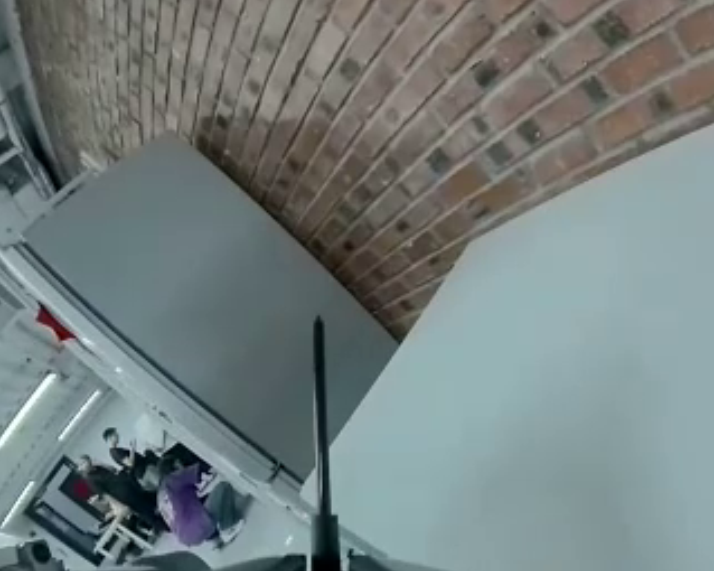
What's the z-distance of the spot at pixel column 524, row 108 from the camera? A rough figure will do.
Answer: Maybe 523 mm.
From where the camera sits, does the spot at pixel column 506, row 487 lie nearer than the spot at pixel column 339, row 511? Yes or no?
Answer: Yes
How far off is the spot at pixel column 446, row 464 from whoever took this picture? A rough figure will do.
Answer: 264 mm.
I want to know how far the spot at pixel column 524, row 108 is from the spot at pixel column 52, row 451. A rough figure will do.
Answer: It's about 5618 mm.
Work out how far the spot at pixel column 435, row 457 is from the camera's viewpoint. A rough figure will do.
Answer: That's 283 mm.
